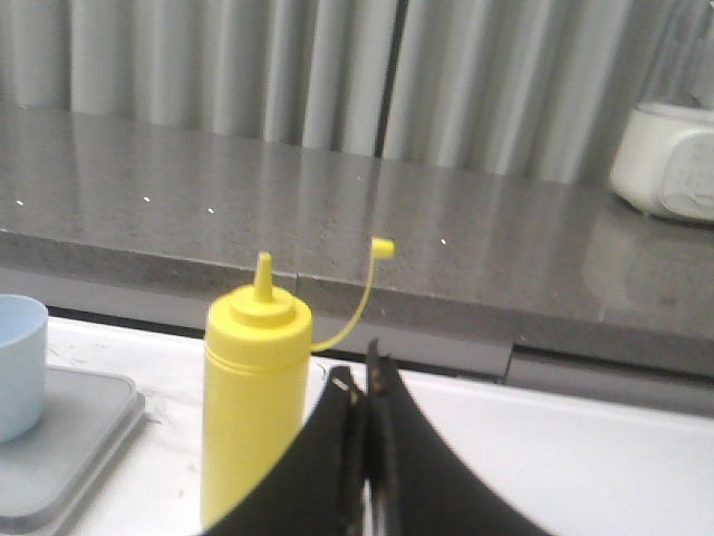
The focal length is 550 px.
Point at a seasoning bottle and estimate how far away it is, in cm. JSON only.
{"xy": [252, 403], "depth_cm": 31.5}
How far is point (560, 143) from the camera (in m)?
1.082
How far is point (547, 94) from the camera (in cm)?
106.6
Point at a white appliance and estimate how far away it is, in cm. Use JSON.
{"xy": [666, 162], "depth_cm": 84.2}
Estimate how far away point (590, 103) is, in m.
1.028
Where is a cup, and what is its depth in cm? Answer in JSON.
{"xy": [19, 363], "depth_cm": 34.4}
